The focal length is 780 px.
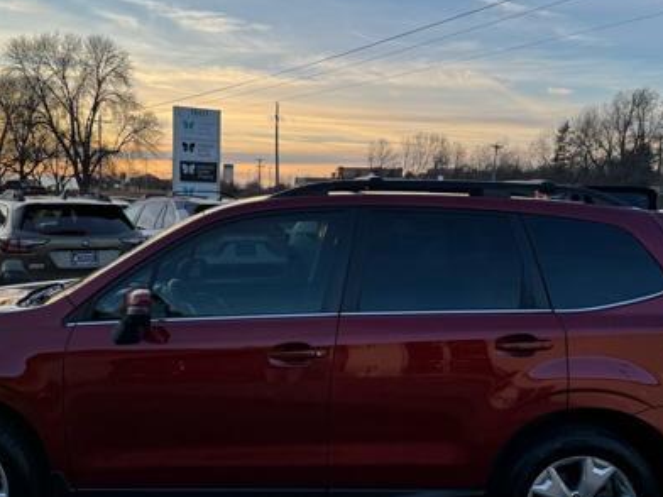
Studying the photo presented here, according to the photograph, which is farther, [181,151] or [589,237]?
[181,151]

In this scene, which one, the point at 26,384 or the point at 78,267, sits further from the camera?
the point at 78,267

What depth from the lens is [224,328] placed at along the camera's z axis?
3504 mm

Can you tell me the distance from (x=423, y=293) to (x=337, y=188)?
0.73 meters

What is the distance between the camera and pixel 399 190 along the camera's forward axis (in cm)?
412

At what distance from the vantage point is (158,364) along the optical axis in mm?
3458

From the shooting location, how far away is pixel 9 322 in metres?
3.52

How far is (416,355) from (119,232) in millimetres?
6812

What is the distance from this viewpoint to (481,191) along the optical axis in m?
3.98

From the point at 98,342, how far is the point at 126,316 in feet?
0.70

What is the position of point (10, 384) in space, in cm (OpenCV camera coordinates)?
(-144, 61, 343)

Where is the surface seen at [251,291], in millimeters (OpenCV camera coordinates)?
(-379, 203, 3662)

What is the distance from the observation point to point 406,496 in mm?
3586

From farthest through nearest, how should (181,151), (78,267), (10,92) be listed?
(10,92)
(181,151)
(78,267)

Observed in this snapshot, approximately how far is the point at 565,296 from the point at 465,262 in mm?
480

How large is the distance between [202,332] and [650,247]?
216 cm

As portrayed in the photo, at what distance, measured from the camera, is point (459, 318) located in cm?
360

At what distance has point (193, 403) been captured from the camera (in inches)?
137

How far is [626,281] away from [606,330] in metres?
0.30

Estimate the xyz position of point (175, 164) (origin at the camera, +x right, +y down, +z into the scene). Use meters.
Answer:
(-5.71, -3.05, 28.26)

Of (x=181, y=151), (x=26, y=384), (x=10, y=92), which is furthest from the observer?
(x=10, y=92)

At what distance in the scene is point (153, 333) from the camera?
348 centimetres
